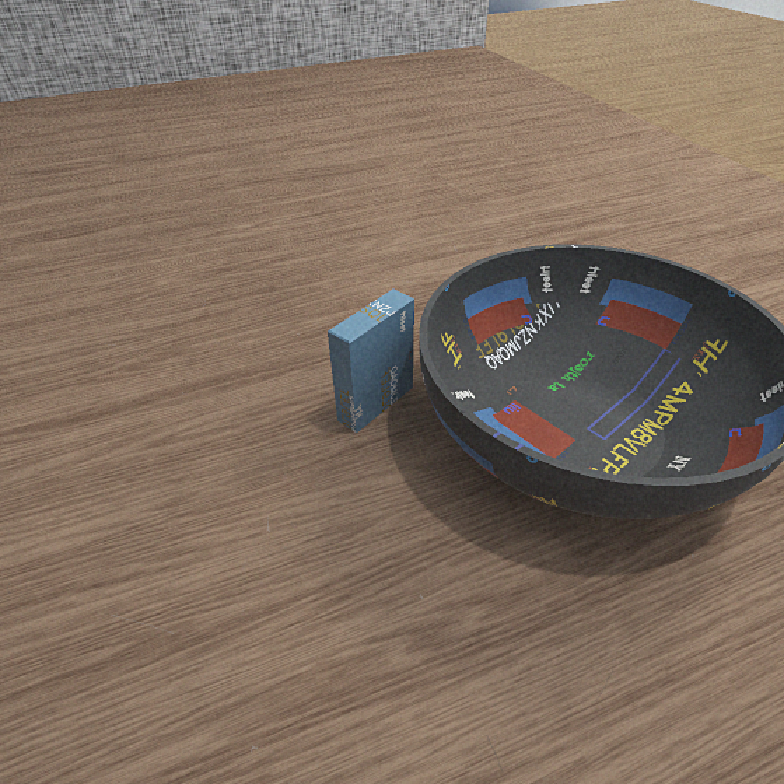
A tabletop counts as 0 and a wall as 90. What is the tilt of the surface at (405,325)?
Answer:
About 90°.
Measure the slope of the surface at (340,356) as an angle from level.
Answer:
About 90°.
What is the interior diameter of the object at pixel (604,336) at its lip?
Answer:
About 0.173 meters.
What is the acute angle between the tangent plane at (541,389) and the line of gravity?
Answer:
About 90°.
